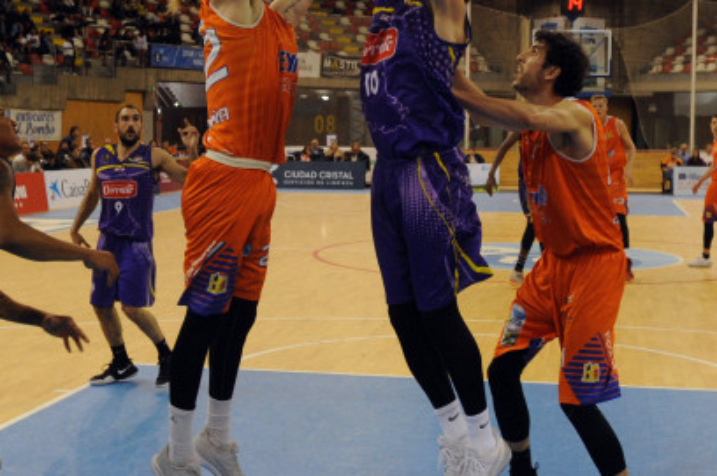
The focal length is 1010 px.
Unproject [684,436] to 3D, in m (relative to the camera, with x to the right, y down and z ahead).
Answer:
(1.83, 1.10, 5.77)

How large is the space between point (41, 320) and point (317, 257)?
1019cm

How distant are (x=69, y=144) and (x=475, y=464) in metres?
20.5

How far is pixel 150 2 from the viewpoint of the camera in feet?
113

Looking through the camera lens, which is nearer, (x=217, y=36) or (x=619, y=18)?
(x=217, y=36)

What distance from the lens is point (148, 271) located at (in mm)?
7273

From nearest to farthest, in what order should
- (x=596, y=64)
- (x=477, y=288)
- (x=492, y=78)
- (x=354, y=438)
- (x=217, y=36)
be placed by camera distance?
(x=217, y=36) < (x=354, y=438) < (x=477, y=288) < (x=596, y=64) < (x=492, y=78)

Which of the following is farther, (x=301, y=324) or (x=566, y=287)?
(x=301, y=324)

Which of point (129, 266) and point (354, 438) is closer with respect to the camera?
point (354, 438)

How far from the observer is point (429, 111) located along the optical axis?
406cm

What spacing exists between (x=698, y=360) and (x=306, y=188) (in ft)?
69.7

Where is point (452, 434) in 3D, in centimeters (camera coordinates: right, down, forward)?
(39, 81, 430)

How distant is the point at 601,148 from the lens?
4.28 meters

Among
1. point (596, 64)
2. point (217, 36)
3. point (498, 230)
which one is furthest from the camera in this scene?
point (596, 64)

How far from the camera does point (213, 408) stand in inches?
167

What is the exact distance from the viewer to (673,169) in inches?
1132

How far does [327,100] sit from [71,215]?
2163 cm

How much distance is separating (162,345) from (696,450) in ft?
11.6

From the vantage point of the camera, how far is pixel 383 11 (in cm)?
418

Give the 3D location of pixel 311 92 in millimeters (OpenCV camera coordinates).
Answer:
(-1761, -5533, 38029)

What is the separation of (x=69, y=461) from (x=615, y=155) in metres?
6.56

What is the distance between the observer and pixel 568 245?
4.23m

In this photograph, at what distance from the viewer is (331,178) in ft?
95.6
